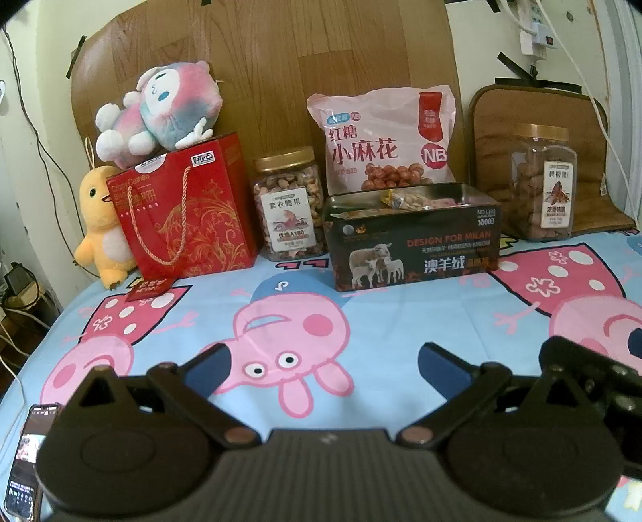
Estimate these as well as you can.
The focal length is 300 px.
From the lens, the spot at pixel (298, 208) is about 15.7 inches away.
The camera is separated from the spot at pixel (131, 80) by 14.9 inches.
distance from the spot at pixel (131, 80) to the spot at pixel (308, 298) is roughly 20.8 inches
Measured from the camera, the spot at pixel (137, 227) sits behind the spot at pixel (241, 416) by 7.2 inches.
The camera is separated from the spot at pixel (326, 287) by 14.0 inches.
